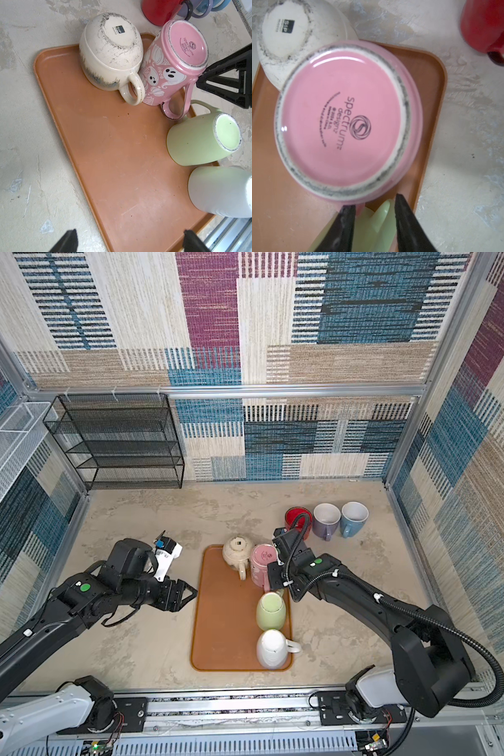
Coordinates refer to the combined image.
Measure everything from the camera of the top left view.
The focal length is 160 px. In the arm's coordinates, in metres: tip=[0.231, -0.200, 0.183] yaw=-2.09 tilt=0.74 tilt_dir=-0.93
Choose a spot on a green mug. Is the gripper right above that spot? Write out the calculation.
Green mug: pixel (203, 140)
Going straight down, the gripper lands at: (90, 189)
Error right in the image ≈ 0.157 m
Error up in the image ≈ 0.069 m
Image right, in the arm's axes = (cos(yaw), sin(yaw)) = (cos(-2.09), sin(-2.09)) = (-0.496, -0.868)
Image up, in the arm's axes = (-sin(yaw), cos(yaw)) = (0.868, -0.496)
Move = error right × image right + error up × image up = 0.157 × (-0.496, -0.868) + 0.069 × (0.868, -0.496) = (-0.018, -0.171) m
Target = tip + move = (0.231, -0.200) + (-0.018, -0.171) = (0.213, -0.371) m
Length of the move = √((-0.018)² + (-0.171)²) = 0.172 m
Lined up (within 0.02 m)? 0.172 ≥ 0.02, so no
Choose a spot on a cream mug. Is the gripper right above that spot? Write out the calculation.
Cream mug: pixel (111, 50)
Going straight down, the gripper lands at: (90, 189)
Error right in the image ≈ 0.009 m
Error up in the image ≈ 0.176 m
Image right, in the arm's axes = (cos(yaw), sin(yaw)) = (cos(-2.09), sin(-2.09)) = (-0.496, -0.868)
Image up, in the arm's axes = (-sin(yaw), cos(yaw)) = (0.868, -0.496)
Move = error right × image right + error up × image up = 0.009 × (-0.496, -0.868) + 0.176 × (0.868, -0.496) = (0.148, -0.095) m
Target = tip + move = (0.231, -0.200) + (0.148, -0.095) = (0.379, -0.295) m
Length of the move = √(0.148² + (-0.095)²) = 0.176 m
Lined up (within 0.02 m)? 0.176 ≥ 0.02, so no
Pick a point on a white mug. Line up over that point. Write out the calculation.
White mug: pixel (228, 192)
Going straight down, the gripper lands at: (90, 189)
Error right in the image ≈ 0.199 m
Error up in the image ≈ -0.005 m
Image right, in the arm's axes = (cos(yaw), sin(yaw)) = (cos(-2.09), sin(-2.09)) = (-0.496, -0.868)
Image up, in the arm's axes = (-sin(yaw), cos(yaw)) = (0.868, -0.496)
Move = error right × image right + error up × image up = 0.199 × (-0.496, -0.868) + (-0.005) × (0.868, -0.496) = (-0.103, -0.170) m
Target = tip + move = (0.231, -0.200) + (-0.103, -0.170) = (0.128, -0.370) m
Length of the move = √((-0.103)² + (-0.170)²) = 0.199 m
Already lined up (within 0.02 m)? 0.199 ≥ 0.02, so no
